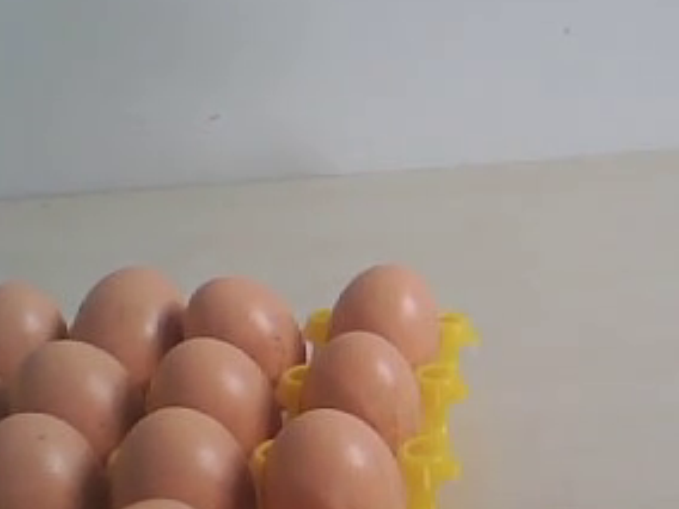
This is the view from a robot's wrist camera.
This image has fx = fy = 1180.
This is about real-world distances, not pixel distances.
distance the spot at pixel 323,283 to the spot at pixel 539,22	0.202 m
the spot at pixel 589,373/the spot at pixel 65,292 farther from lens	The spot at pixel 65,292
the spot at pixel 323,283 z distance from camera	0.599 m
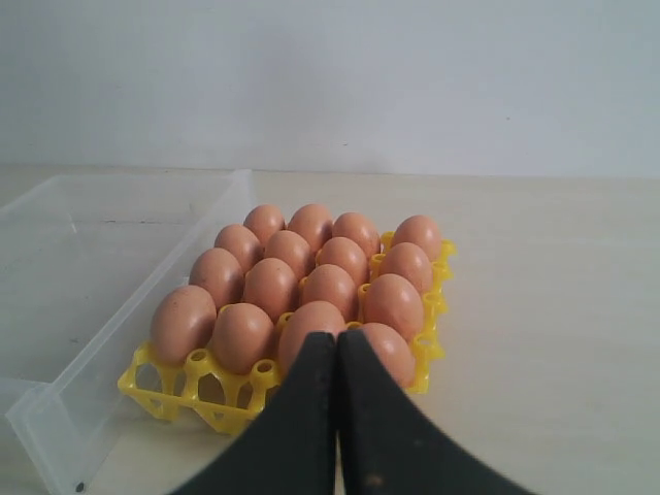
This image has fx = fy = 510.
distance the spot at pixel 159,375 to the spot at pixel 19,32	0.598 m
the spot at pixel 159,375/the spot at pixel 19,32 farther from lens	The spot at pixel 19,32
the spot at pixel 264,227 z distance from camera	0.466 m
